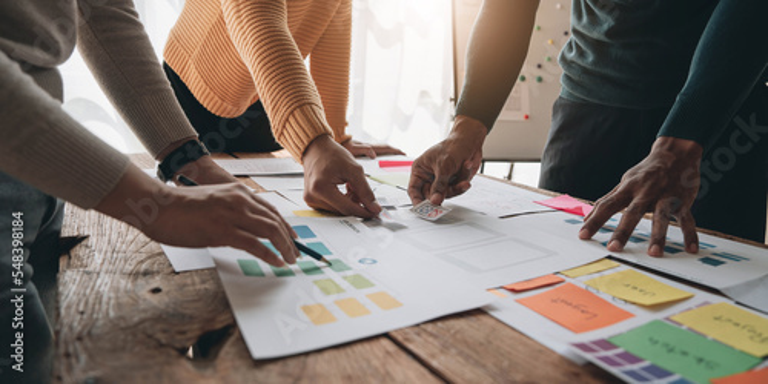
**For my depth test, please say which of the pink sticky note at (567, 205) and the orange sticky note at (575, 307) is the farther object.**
The pink sticky note.

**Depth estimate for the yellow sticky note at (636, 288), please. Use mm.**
About 379 mm.

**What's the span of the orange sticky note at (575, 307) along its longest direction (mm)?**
About 77 mm.

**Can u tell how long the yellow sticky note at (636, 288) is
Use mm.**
About 79 mm.

